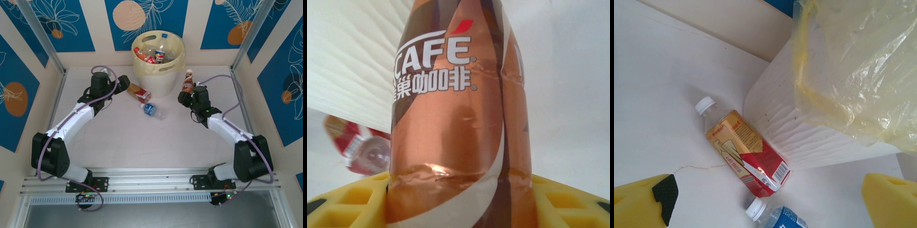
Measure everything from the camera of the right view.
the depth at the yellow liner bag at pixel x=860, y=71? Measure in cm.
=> 15.7 cm.
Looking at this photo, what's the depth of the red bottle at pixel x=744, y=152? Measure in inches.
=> 10.7 in.
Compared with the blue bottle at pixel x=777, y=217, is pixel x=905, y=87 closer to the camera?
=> Yes.
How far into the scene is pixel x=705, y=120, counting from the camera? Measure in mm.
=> 296 mm.
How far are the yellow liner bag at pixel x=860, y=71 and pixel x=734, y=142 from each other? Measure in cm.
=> 18.8 cm.
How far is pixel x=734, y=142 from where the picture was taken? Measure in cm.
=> 27.2 cm.
